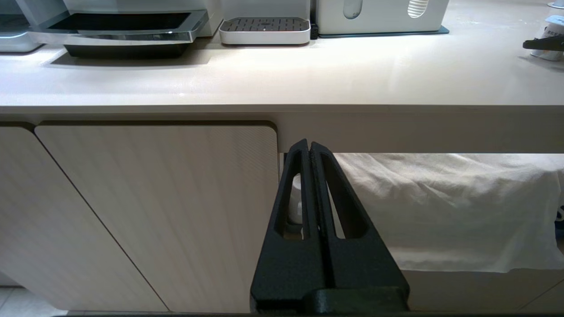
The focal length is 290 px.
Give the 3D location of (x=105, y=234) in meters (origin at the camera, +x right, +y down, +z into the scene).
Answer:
(-0.426, 0.183, 0.700)

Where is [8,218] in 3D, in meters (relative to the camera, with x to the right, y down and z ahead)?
(-0.635, 0.140, 0.677)

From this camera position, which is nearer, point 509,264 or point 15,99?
point 15,99

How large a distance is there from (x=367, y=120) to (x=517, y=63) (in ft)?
1.094

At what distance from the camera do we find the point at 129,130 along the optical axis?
0.473m

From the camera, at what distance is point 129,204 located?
61.2 cm

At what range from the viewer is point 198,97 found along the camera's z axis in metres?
0.462

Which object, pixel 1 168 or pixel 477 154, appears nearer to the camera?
pixel 1 168

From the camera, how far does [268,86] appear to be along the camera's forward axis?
0.485 metres

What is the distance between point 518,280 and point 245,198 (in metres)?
0.857

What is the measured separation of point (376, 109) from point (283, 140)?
0.156 meters

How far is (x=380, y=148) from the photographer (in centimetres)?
50.2

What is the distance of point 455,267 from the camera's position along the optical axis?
78.2 cm

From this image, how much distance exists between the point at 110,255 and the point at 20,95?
18.32 inches

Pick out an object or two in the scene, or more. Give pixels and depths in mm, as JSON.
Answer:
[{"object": "white cloth", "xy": [446, 209], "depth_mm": 759}]

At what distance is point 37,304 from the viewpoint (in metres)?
1.125

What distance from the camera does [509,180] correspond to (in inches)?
28.78

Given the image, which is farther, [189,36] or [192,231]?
[192,231]
